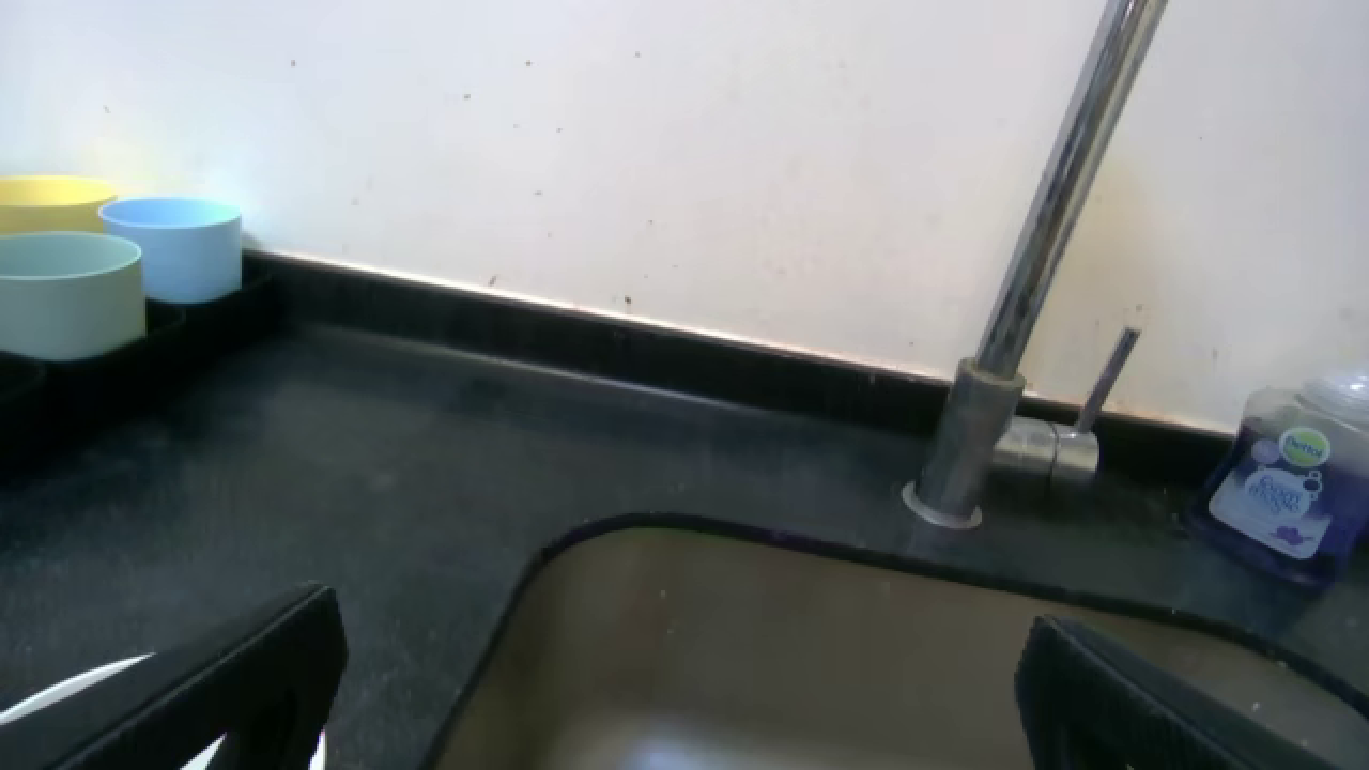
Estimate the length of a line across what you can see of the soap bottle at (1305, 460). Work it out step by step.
Actual size ≈ 13.0 cm
Opposite edges: (1253, 565), (1351, 370)
Size in pixels = √((1351 − 1253)² + (565 − 370)²) = 218 px
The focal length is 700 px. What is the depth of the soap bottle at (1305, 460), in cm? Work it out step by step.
Depth = focal length × actual size / size in pixels = 700 × 13.0 / 218 = 41.7 cm
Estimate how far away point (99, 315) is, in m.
0.364
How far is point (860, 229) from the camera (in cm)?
46.4
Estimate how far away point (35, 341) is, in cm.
34.8
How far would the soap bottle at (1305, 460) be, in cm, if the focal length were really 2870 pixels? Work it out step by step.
Depth = focal length × actual size / size in pixels = 2870 × 13.0 / 218 = 171.1 cm
